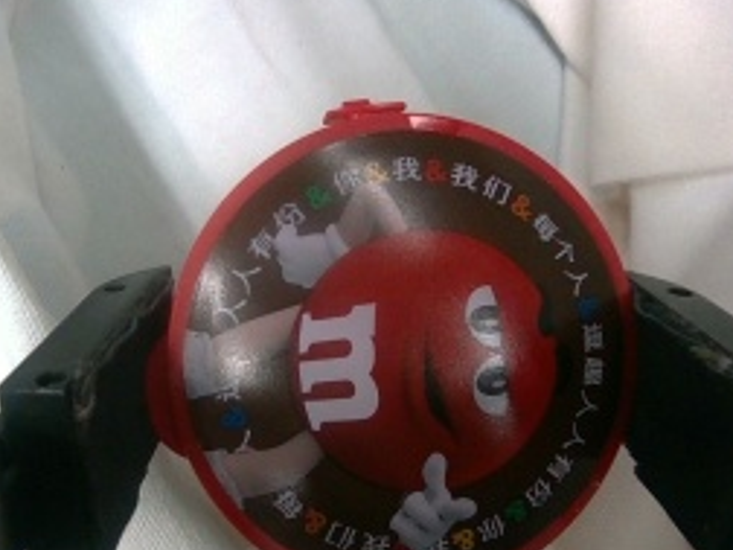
(1) is the camera less than 6 centimetres away from the spot at pixel x=658, y=88
(A) No
(B) Yes
Solution: (A)
(2) Estimate how far from the lens the spot at pixel x=664, y=382 is.
(A) 5 centimetres
(B) 8 centimetres
Solution: (B)
(3) Give me the range from the camera to the round red candy tub @ x=402, y=356.
(A) 4 centimetres
(B) 8 centimetres
(C) 6 centimetres
Solution: (B)
(4) Depth to the spot at pixel x=440, y=548, please.
(A) 28 centimetres
(B) 9 centimetres
(C) 16 centimetres
Solution: (B)
(5) what depth is the spot at pixel x=420, y=400 at
(A) 12 centimetres
(B) 17 centimetres
(C) 25 centimetres
(D) 9 centimetres
Solution: (D)
(6) Looking at this photo, what's the depth of the spot at pixel x=277, y=263?
(A) 8 centimetres
(B) 2 centimetres
(C) 4 centimetres
Solution: (A)
(7) what is distance between the round red candy tub @ x=402, y=356 and the spot at pixel x=664, y=382
(A) 2 centimetres
(B) 3 centimetres
Solution: (B)
